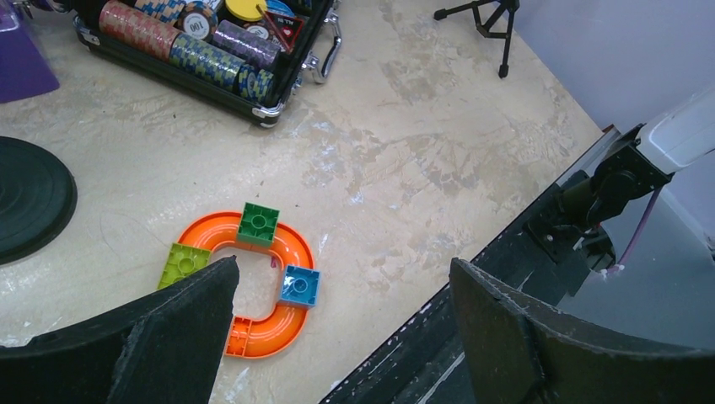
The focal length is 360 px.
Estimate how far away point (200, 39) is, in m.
0.375
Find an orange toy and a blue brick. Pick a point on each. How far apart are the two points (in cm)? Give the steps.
Orange toy: at (259, 337), depth ~ 30.9 cm
Blue brick: at (301, 278), depth ~ 32.2 cm
Gap across the image ~ 5.9 cm
Depth gap = 32.2 - 30.9 = 1.3 cm
Straight-line distance = sqrt(gap across the image**2 + depth gap**2) = sqrt(5.9**2 + 1.3**2) = 6.0 cm
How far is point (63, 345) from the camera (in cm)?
6.5
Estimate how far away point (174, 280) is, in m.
0.292
